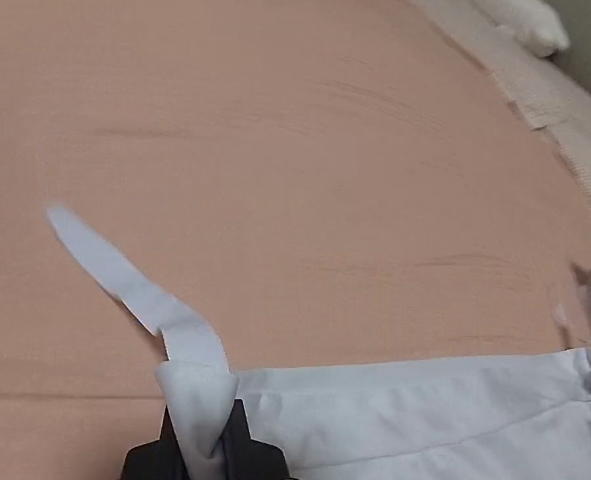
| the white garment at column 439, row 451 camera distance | 172 millimeters |
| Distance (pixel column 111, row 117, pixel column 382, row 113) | 231 millimeters |
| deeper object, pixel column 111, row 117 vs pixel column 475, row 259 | Pixel column 475, row 259 |
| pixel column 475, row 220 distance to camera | 309 millimeters |
